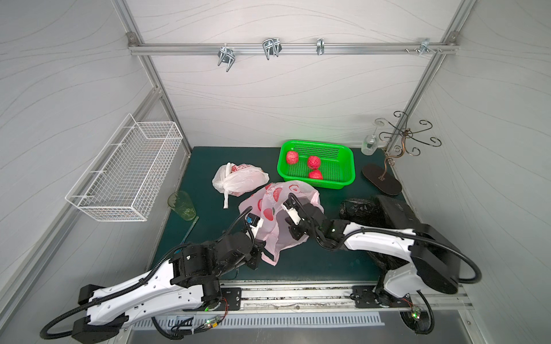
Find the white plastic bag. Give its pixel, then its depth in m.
(237, 181), 0.948 m
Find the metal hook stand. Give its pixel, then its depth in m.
(407, 134), 0.858 m
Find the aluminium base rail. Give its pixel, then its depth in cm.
(274, 293), 76.7 cm
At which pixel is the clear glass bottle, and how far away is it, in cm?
(370, 145), 97.6 cm
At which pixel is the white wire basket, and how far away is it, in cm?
(143, 153), 77.9 cm
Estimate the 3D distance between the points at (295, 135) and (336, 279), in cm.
75.2
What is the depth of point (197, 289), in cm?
62.8
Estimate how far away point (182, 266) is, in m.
0.466
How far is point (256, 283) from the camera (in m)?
0.803
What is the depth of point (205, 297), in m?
0.622
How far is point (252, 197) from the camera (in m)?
0.933
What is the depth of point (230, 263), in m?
0.497
